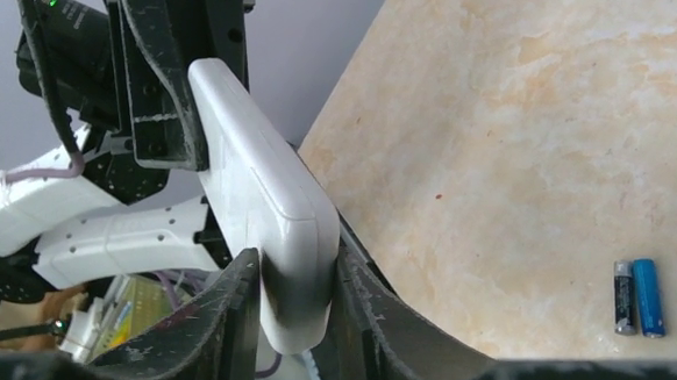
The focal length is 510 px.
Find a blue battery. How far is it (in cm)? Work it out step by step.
Pixel: (646, 273)
Opposite edges: (643, 260), (654, 337)
Span in pixels = sqrt((654 - 643)**2 + (337 - 260)**2) = 78 px
True span ~ 4.2 cm
Depth = focal length * true span / span in pixels = 510 * 4.2 / 78 = 27.5 cm
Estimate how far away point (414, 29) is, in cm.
61.0
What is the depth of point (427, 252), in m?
0.45
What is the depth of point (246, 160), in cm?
15.2
